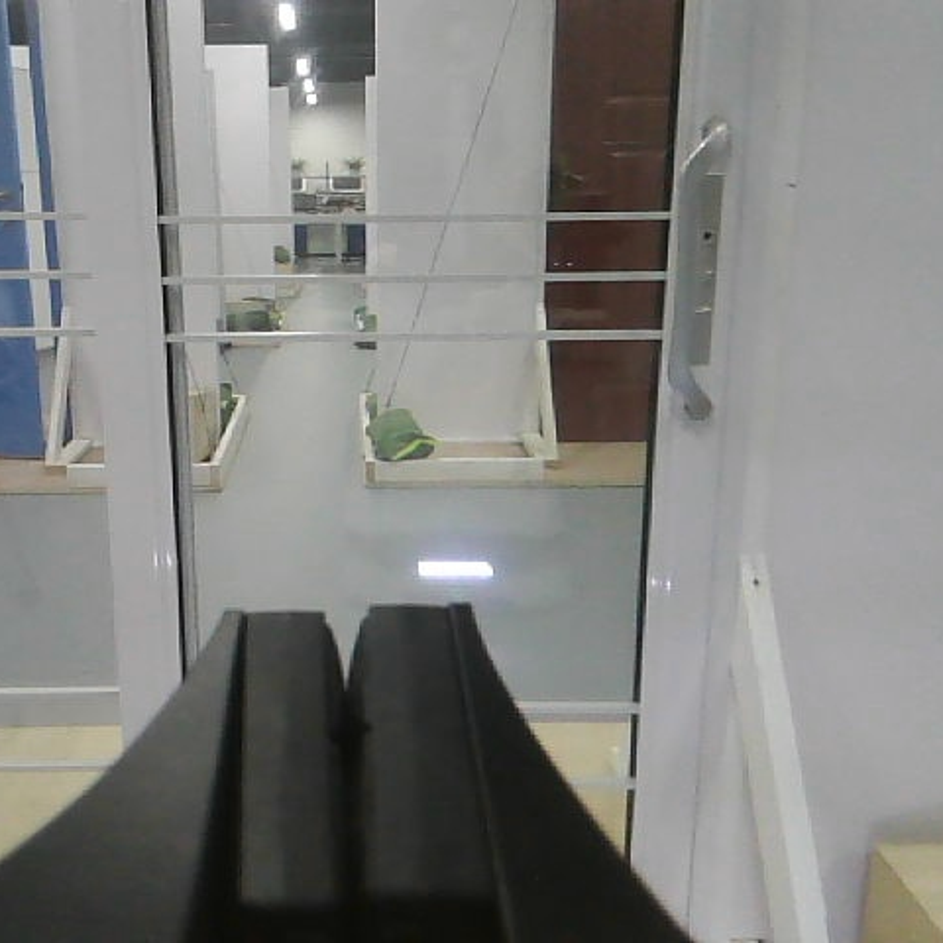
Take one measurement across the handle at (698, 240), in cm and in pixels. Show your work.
Actual span ≈ 32.4 cm
Edge pixels: (687, 415), (707, 123)
Span in the image = √((707 − 687)² + (415 − 123)²) = 293 px
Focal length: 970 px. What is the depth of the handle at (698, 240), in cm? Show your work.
Depth = focal length × actual span / span in the image = 970 × 32.4 / 293 = 107.3 cm
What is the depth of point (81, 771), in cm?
126.9
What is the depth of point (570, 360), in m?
1.150
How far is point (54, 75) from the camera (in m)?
1.078
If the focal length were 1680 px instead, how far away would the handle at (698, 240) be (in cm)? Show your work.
Depth = focal length × actual span / span in the image = 1680 × 32.4 / 293 = 185.8 cm
